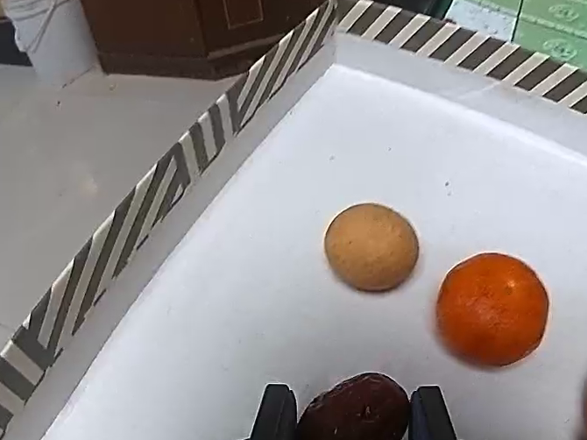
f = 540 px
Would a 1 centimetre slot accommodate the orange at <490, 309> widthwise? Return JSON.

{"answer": false}

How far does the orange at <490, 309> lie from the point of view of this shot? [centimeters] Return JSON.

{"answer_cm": 14}

